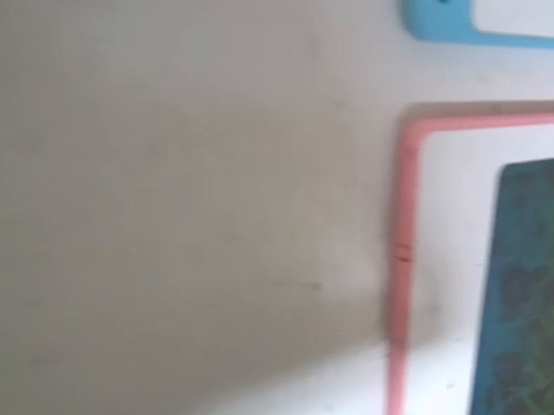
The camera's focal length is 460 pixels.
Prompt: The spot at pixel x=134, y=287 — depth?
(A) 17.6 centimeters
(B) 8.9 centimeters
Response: B

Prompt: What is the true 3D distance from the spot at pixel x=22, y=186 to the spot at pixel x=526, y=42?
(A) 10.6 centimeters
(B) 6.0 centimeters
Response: A

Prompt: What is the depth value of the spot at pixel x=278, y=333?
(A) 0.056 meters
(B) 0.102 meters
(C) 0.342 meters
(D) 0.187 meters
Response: B

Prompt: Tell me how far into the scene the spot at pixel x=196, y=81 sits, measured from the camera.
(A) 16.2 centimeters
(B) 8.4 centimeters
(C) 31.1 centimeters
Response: B

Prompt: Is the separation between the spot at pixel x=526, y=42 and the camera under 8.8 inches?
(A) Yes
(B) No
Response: A

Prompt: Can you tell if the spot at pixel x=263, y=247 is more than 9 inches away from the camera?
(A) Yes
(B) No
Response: B

